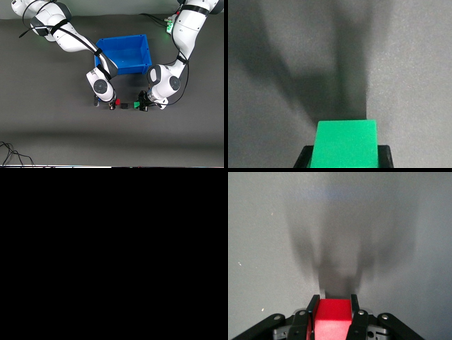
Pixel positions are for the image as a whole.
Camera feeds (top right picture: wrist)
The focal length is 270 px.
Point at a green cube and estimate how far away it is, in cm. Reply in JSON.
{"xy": [344, 163], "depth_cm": 13.5}
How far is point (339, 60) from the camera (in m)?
0.163
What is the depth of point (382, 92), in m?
0.179
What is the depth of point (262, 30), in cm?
14.7
